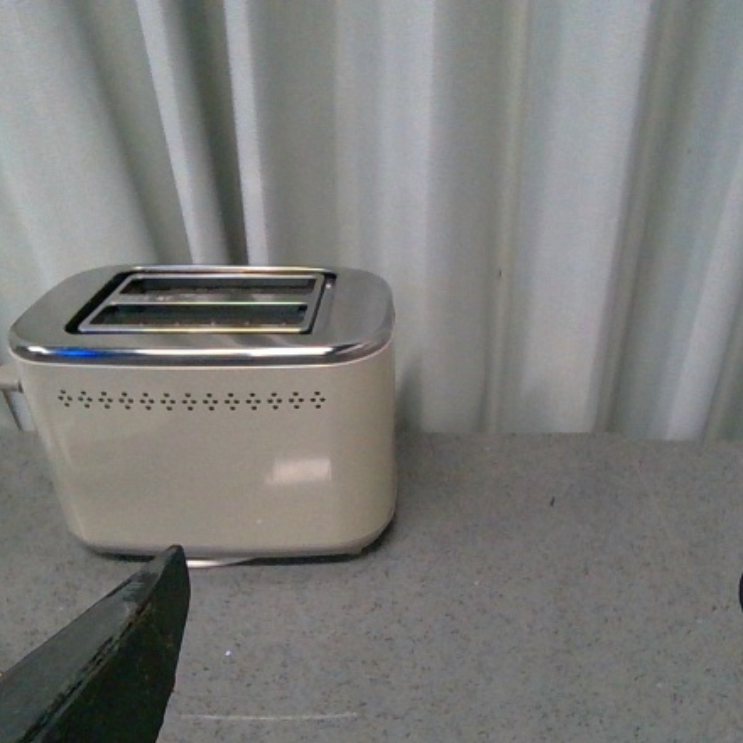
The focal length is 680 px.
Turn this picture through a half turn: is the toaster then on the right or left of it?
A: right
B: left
A

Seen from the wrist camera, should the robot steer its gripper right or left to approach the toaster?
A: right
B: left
B

